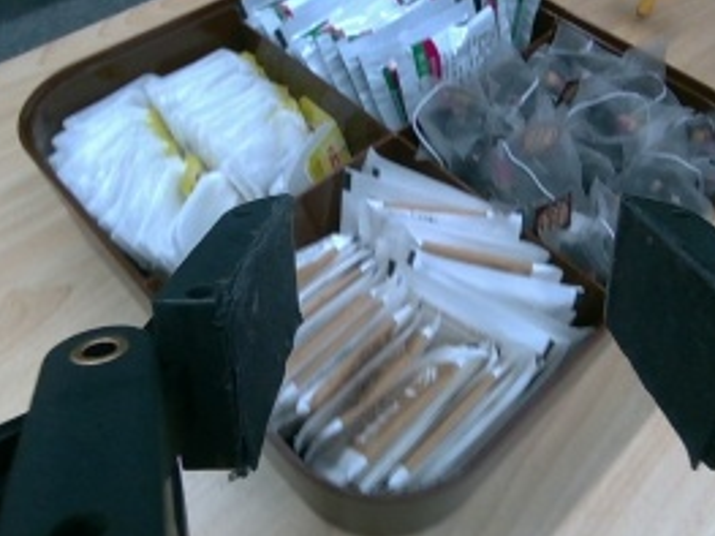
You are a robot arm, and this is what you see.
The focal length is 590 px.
lens-to-surface at <357, 170> distance (cm): 26.2
lens-to-surface at <547, 102> distance (cm): 26.7
lens-to-surface at <175, 151> distance (cm): 29.4
